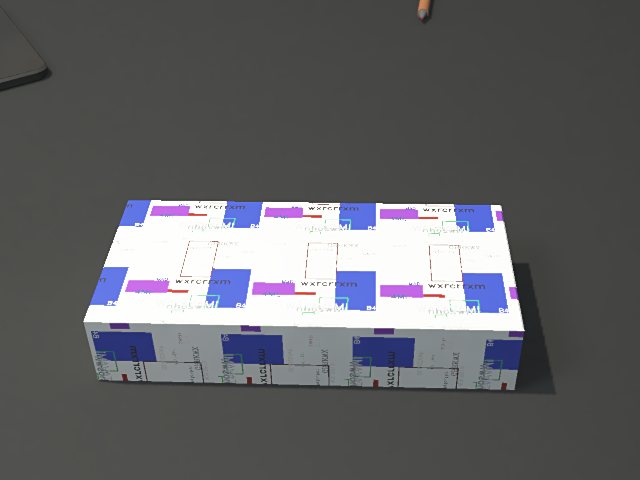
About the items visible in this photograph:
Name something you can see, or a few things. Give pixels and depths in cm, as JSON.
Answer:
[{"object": "box", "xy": [308, 295], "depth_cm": 37.5}]

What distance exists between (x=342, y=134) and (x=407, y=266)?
0.174 m

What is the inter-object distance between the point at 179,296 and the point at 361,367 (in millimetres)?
82

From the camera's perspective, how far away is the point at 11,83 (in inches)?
23.35

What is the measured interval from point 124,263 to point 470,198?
0.196 meters

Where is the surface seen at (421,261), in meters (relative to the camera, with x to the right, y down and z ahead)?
(0.044, 0.009, 0.391)

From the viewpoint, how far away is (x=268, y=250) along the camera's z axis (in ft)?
1.308

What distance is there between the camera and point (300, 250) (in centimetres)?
39.8

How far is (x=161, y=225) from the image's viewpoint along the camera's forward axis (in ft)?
1.361

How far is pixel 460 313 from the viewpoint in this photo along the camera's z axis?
36.4cm

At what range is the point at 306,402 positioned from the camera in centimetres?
37.6

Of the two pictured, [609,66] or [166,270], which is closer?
[166,270]

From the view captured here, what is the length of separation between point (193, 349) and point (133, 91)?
0.269 m

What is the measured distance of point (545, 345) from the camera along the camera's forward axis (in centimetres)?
40.0

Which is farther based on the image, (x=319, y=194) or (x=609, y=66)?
(x=609, y=66)

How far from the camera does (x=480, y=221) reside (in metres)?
0.413

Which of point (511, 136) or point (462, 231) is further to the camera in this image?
point (511, 136)

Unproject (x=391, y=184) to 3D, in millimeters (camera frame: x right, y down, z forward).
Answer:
(40, -31, 500)
